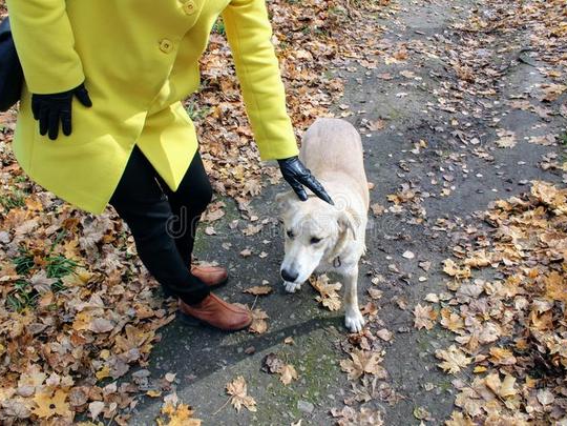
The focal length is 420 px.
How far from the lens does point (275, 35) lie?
8.20 meters

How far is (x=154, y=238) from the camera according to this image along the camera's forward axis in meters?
2.85

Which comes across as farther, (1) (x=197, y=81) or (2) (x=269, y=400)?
(2) (x=269, y=400)

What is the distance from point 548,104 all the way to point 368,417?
589cm

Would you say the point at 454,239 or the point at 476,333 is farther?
the point at 454,239

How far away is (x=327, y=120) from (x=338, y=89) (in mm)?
2821

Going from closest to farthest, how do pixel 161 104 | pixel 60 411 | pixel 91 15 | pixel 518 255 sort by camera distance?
pixel 91 15, pixel 161 104, pixel 60 411, pixel 518 255

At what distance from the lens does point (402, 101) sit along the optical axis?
283 inches

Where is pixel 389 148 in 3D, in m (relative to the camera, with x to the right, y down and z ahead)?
(1.56, -0.95, 6.22)

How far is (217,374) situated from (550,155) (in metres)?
5.18

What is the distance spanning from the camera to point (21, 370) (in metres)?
3.56

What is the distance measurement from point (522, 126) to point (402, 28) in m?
4.66

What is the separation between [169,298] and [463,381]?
2785 millimetres

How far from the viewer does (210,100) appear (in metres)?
6.62

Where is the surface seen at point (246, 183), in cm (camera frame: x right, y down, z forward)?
(-49, -39, 557)

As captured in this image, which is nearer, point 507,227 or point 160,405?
point 160,405

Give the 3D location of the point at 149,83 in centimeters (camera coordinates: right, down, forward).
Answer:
(-69, -67, 222)

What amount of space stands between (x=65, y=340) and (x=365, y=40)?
8.15 meters

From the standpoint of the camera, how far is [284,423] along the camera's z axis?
3376mm

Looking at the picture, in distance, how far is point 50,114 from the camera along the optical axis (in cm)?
209

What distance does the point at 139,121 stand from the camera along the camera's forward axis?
90.8 inches

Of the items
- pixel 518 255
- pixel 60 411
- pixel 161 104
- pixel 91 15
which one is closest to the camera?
pixel 91 15

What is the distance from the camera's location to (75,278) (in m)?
4.25
